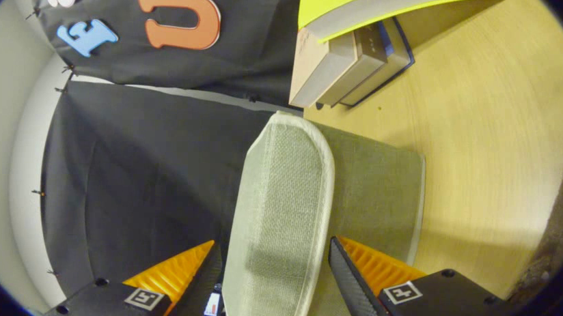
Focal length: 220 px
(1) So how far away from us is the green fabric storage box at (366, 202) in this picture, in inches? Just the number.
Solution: 6.6
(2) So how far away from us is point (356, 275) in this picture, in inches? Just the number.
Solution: 3.6
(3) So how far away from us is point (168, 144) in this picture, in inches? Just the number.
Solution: 36.3
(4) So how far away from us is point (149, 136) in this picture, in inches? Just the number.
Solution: 35.6
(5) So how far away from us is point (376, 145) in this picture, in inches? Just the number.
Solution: 7.0
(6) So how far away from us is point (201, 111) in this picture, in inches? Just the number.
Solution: 36.8
